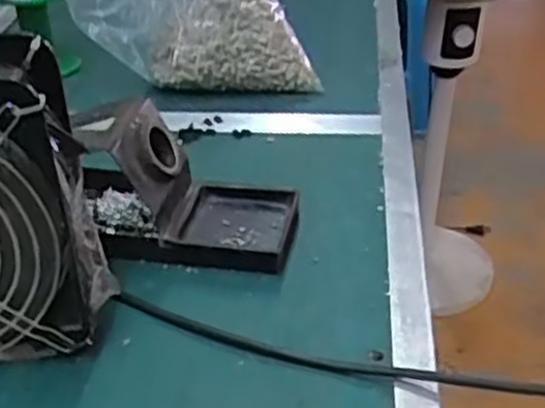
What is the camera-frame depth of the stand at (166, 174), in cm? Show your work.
Edge pixels: (72, 118), (284, 267)
Physical span across the line of sight ~ 15.2 cm
Span in the image = sqrt((284 - 72)**2 + (267 - 118)**2) = 259 px
Focal length ~ 790 px
Distance from the camera = focal length * physical span / span in the image = 790 * 15.2 / 259 = 46.4 cm
